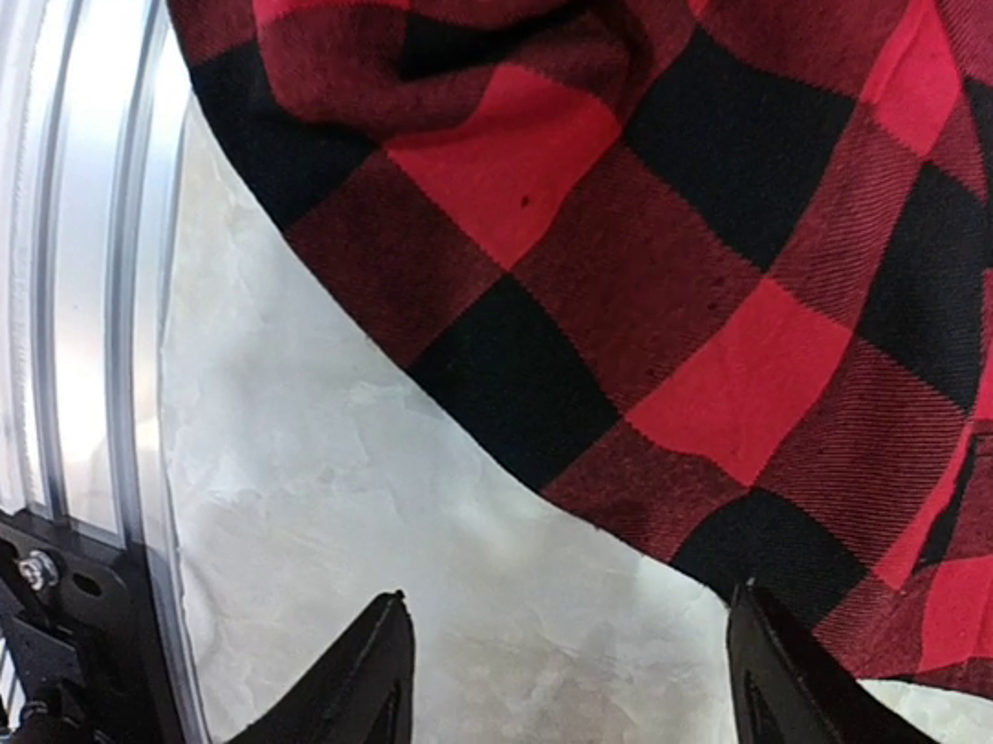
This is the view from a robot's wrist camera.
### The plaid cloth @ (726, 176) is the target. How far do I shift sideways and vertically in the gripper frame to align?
right 2.9 cm; up 6.2 cm

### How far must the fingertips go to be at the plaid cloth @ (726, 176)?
~8.3 cm

